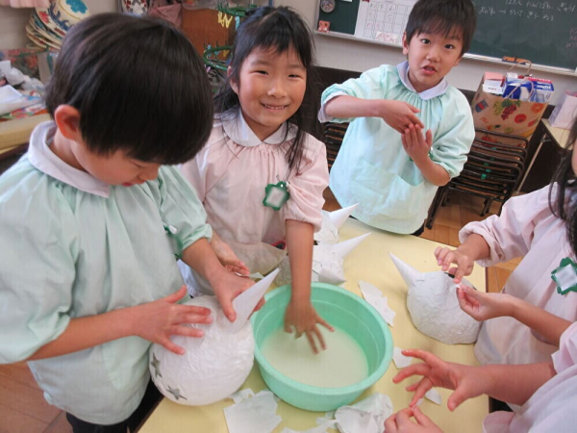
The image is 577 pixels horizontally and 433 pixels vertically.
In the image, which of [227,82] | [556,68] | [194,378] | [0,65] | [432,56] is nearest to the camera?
[194,378]

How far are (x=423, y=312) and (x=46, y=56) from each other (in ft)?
6.31

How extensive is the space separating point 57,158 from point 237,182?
406mm

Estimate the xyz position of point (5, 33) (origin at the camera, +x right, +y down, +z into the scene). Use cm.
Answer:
(-126, -81, 164)

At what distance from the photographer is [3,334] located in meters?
0.46

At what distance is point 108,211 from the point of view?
1.84 ft

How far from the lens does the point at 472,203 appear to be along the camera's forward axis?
3.14 m

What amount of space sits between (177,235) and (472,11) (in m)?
1.04

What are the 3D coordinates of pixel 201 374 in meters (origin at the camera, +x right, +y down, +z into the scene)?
(-0.13, 0.24, 0.56)

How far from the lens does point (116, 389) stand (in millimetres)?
589

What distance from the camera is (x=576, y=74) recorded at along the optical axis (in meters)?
2.69

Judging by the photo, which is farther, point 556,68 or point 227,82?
point 556,68

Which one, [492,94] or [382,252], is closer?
[382,252]

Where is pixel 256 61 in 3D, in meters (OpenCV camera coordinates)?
(-0.06, -0.31, 0.74)

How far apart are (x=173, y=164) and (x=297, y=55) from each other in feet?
1.28

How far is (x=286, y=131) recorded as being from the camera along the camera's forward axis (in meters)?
0.88

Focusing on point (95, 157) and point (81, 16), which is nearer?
point (95, 157)

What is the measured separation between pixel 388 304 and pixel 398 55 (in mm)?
2635

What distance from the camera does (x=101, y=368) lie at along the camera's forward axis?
1.87ft

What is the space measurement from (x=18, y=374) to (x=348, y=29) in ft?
9.83

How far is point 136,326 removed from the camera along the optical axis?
56 centimetres

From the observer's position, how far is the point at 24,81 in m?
1.59

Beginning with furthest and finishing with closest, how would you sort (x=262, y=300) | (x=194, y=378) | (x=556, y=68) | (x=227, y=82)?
(x=556, y=68), (x=227, y=82), (x=262, y=300), (x=194, y=378)
